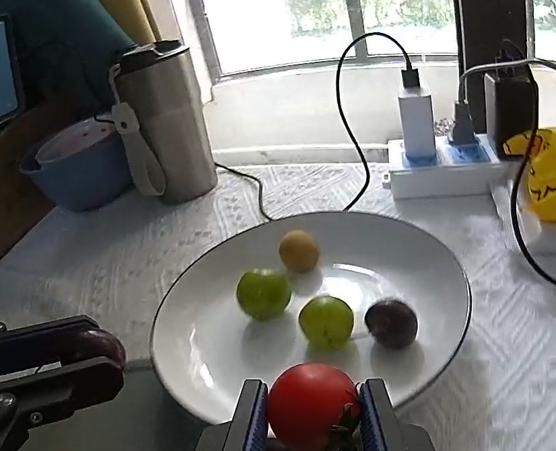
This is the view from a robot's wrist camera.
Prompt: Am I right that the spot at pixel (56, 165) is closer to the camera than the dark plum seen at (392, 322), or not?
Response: No.

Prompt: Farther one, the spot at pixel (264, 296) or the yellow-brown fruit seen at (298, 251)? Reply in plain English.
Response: The yellow-brown fruit seen at (298, 251), by depth.

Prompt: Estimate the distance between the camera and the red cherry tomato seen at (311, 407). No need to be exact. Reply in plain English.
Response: Looks like 4 inches.

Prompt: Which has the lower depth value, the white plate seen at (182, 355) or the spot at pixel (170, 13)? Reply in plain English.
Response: The closer one is the white plate seen at (182, 355).

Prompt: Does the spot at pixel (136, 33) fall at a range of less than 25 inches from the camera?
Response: Yes.

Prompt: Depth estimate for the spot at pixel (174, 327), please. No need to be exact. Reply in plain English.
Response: About 9 inches.

